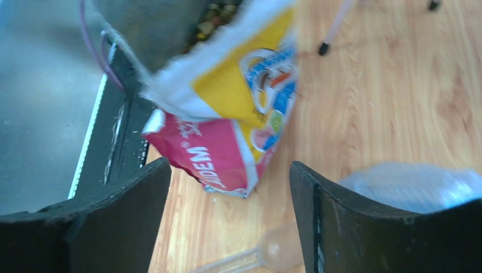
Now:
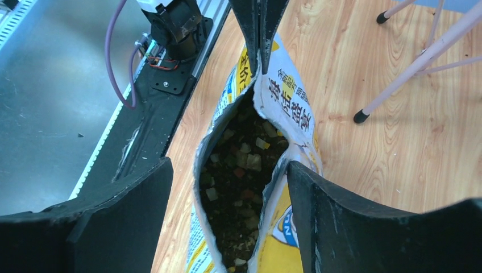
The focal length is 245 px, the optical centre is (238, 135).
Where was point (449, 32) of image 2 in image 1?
out of view
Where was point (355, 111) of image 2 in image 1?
[318, 45]
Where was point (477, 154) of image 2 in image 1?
[430, 56]
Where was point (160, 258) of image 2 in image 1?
[170, 214]
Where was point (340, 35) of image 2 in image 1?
out of view
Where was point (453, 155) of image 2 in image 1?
[411, 62]
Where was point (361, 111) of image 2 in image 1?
[323, 44]
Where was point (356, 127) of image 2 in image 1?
[322, 58]
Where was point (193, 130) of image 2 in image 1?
hidden
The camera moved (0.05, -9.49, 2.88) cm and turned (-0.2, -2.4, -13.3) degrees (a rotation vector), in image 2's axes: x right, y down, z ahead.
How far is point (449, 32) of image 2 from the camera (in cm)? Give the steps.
In image 1: out of view, so can't triangulate
Depth: about 30.2 cm
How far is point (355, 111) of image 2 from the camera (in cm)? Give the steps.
In image 1: (318, 45)
Lens distortion: small
With the camera's turn undone = (318, 45) rotated by (0.2, 2.4, 13.3) degrees = (349, 65)
Parallax in y = 65 - 111 = -46 px
Pixels from centre = 65 - 135 = -70 px
Depth = (focal length * move down - pixels from centre * move ahead) / parallax = (245 * (-9.49) - (-70) * 2.88) / (-46) = (-2325.05 - (-201.6)) / (-46) = -2123.45 / (-46) = 46.2 cm
